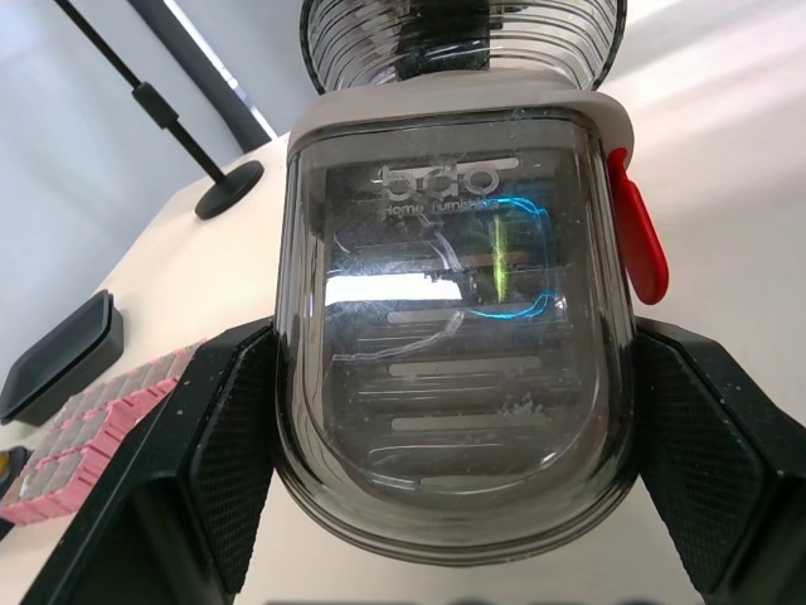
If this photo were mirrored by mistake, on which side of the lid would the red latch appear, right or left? left
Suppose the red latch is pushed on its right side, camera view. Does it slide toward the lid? yes
